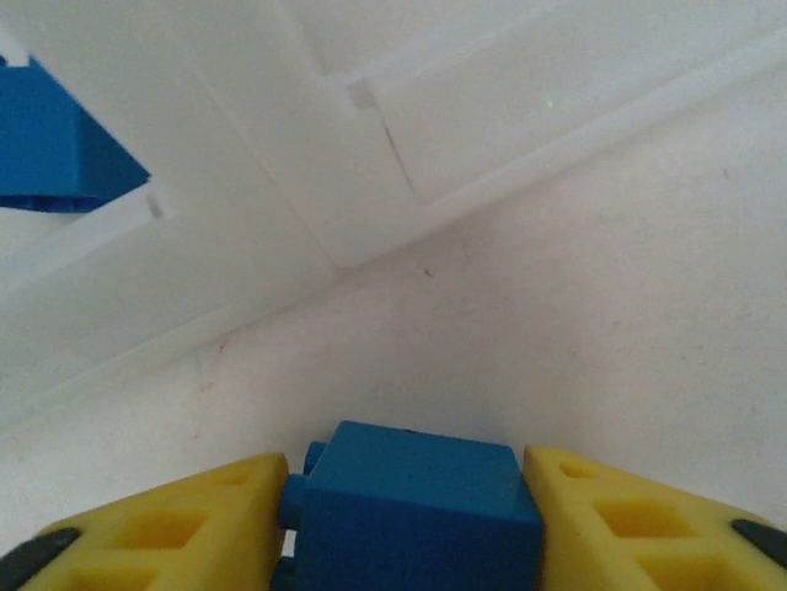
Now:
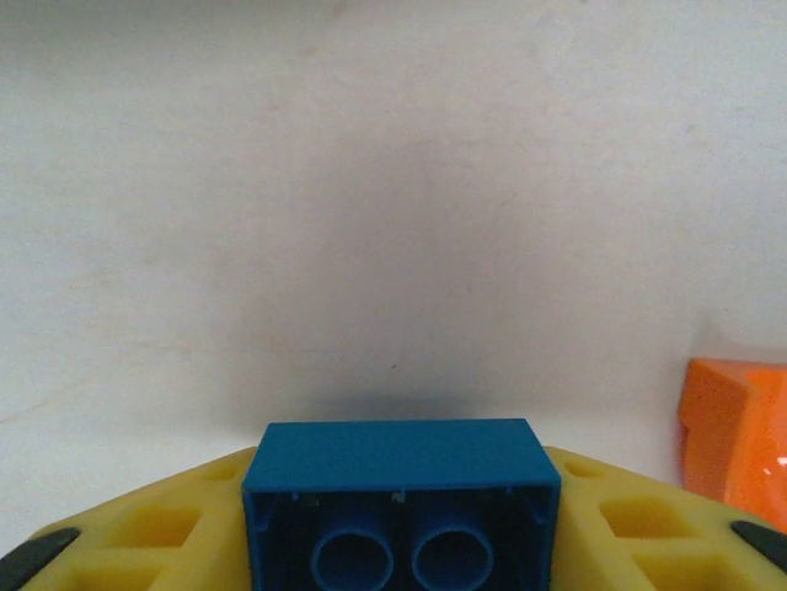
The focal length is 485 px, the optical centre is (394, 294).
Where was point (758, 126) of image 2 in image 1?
[649, 338]
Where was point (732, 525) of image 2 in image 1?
on the gripper
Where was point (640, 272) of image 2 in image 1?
hidden
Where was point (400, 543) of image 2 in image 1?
moved
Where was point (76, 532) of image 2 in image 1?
on the gripper
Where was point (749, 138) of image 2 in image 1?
[644, 352]
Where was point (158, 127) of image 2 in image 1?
[114, 478]
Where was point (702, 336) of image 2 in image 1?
hidden
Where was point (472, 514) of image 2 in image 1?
moved
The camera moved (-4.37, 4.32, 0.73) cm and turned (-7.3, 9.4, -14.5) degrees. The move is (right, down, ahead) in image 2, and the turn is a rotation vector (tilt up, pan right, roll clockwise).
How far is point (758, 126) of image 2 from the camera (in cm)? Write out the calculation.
Same point in image 1: (649, 338)
Lens distortion: small
Corrected for the turn = (649, 338) rotated by (7.3, -9.4, 14.5) degrees = (544, 324)
Parallax in x = 544 − 758 = -214 px
Pixels from centre = 544 − 394 = 150 px
Depth = (focal length × move right − pixels from centre × move ahead) ÷ parallax = (485 × (-4.37) − 150 × 0.73) ÷ (-214) = (-2119.45 − 109.5) ÷ (-214) = -2228.95 ÷ (-214) = 10.4 cm
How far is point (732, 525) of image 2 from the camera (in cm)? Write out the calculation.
Same point in image 1: it moves with the camera, so can't triangulate
Estimated depth ≈ 6.3 cm
